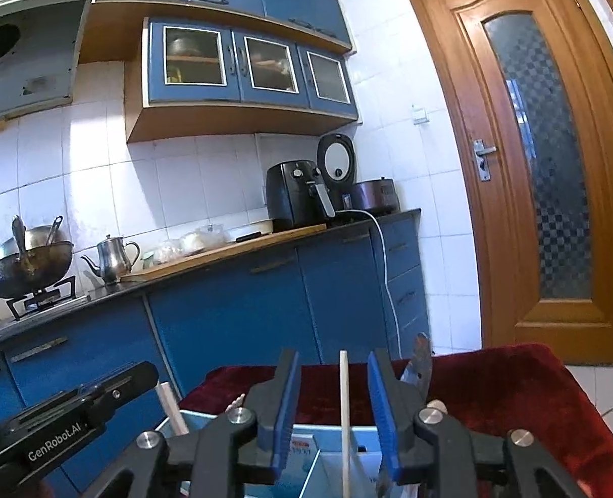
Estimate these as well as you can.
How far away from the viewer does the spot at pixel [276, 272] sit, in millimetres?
887 mm
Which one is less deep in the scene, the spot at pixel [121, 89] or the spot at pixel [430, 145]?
the spot at pixel [121, 89]
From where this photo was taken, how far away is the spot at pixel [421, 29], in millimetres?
1166 mm
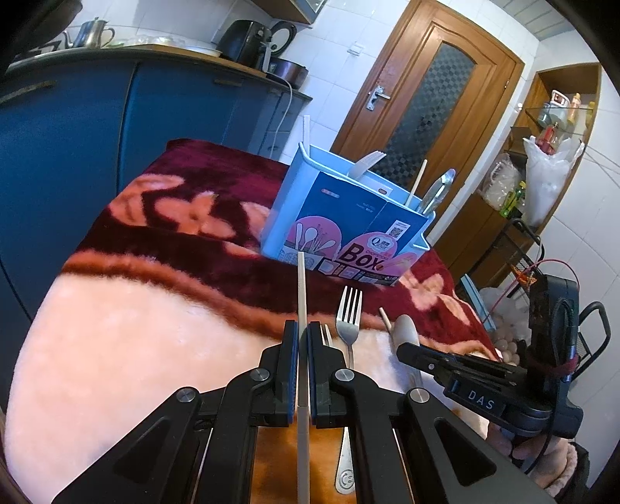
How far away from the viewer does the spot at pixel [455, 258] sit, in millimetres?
1112 mm
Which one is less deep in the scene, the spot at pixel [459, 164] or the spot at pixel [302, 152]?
the spot at pixel [302, 152]
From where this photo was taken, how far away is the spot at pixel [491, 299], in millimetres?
563 mm
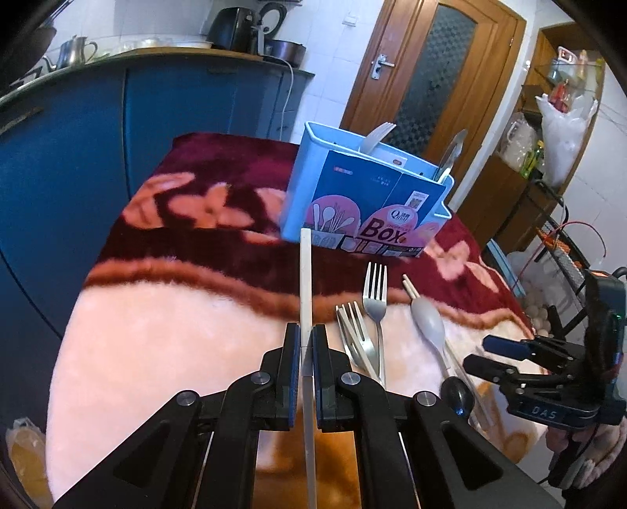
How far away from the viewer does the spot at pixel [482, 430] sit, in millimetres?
137 mm
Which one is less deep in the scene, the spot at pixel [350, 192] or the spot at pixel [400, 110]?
the spot at pixel [350, 192]
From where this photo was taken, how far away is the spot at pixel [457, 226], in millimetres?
413 mm
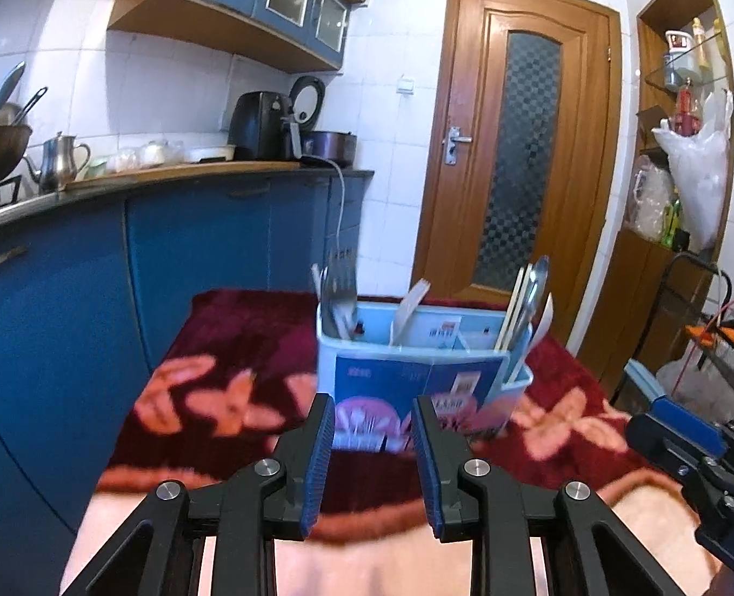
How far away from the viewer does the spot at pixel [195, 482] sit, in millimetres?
206 mm
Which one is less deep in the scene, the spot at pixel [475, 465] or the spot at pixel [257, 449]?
the spot at pixel [475, 465]
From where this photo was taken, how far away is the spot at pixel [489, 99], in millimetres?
1237 mm
